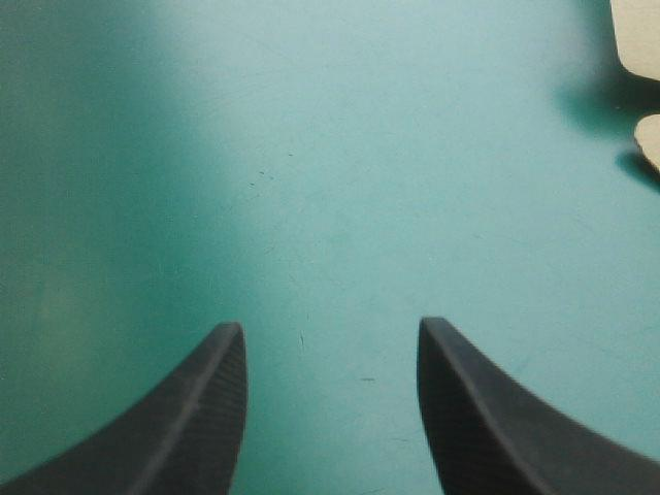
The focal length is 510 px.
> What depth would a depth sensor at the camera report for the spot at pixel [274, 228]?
approximately 15.7 in
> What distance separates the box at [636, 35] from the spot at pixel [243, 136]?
approximately 13.0 in
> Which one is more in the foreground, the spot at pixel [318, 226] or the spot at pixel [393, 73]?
the spot at pixel [318, 226]
